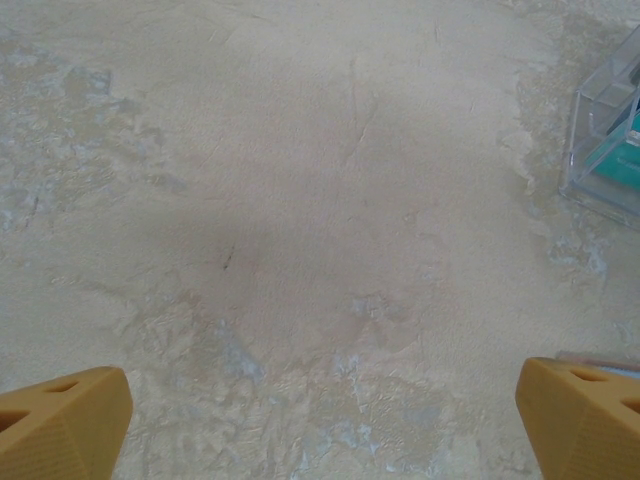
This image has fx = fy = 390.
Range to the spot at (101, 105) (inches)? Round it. 9 inches
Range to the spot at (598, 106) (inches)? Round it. 11 inches
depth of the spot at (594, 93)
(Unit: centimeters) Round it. 28 centimeters
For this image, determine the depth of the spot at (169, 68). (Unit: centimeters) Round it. 24 centimeters
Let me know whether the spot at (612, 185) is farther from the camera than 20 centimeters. Yep
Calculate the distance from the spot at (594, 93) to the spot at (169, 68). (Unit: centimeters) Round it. 29 centimeters
